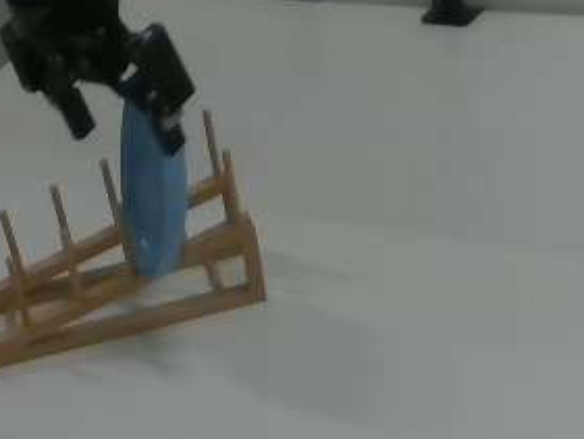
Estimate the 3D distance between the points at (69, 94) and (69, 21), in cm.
11.9
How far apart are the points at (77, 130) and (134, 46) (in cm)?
14.0
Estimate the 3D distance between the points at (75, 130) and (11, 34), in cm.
9.0
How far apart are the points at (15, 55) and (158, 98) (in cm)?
13.1
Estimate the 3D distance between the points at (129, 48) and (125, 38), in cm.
1.4
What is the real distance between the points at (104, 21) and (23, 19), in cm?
5.5
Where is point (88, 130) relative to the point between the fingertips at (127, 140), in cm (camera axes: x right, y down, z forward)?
-3.4, -1.1, 2.5
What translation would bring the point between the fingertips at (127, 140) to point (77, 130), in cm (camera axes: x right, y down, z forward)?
-4.0, -1.0, 1.5
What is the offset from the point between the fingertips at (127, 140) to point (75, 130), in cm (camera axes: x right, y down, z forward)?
-4.2, -0.9, 1.3
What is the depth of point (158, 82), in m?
0.866
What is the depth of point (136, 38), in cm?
86.0
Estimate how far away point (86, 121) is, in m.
0.979
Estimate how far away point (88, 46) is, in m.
0.883
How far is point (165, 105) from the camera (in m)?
0.880
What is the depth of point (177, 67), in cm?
87.8
